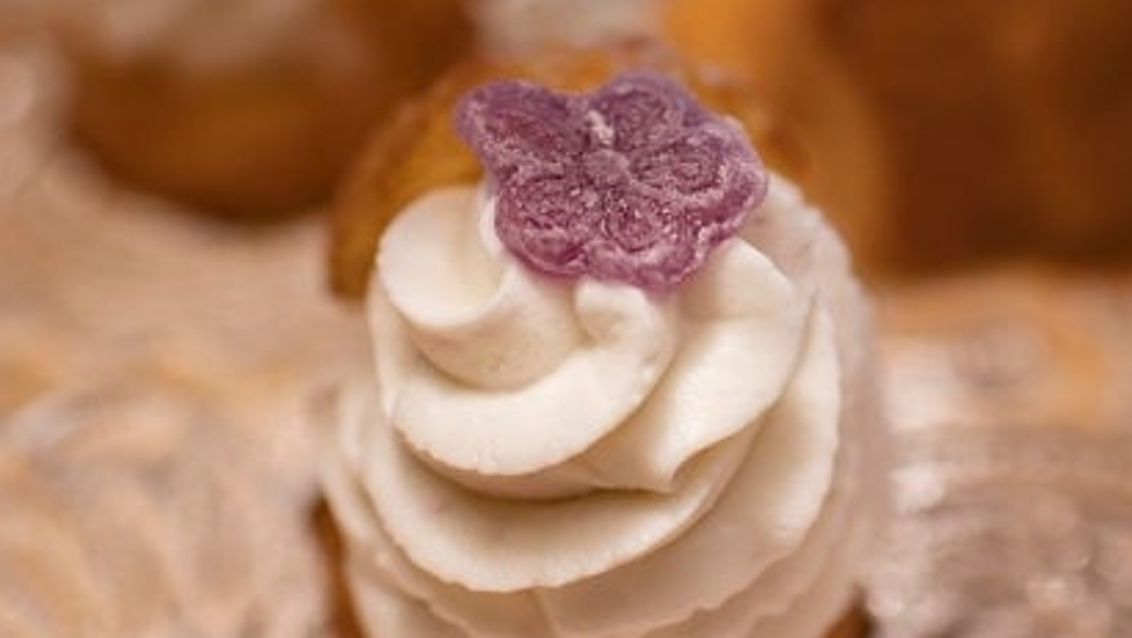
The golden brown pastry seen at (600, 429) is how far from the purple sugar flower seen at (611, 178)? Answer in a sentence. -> The estimated distance from the golden brown pastry seen at (600, 429) to the purple sugar flower seen at (611, 178) is 2.0 cm.
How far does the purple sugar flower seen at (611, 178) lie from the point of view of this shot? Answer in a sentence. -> From the look of it, the purple sugar flower seen at (611, 178) is 28.1 cm from the camera.
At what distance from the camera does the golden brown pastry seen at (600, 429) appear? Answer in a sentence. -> The golden brown pastry seen at (600, 429) sits 27.7 cm from the camera.
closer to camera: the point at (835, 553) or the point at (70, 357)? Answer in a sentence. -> Weighing the point at (835, 553) against the point at (70, 357) for camera distance, the nearer is the point at (835, 553).
